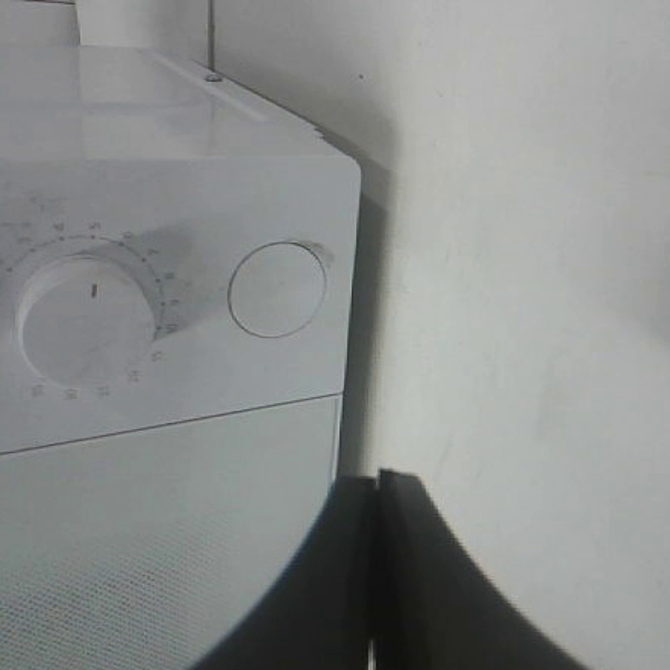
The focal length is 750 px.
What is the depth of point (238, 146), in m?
0.248
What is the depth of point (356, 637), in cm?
7.4
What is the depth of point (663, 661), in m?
0.175
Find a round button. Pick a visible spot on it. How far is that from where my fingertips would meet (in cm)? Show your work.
Where the fingertips would meet: at (374, 531), depth ≈ 12.0 cm
Round button: at (85, 317), depth ≈ 21.7 cm
Forward = object depth - fingertip depth = 21.7 - 12.0 = 9.7 cm
Right of the fingertips ≈ -8.2 cm
Down from the fingertips ≈ -3.6 cm
Distance = √(forward² + right² + down²) = √(9.7² + (-8.2)² + (-3.6)²) = 13.2 cm
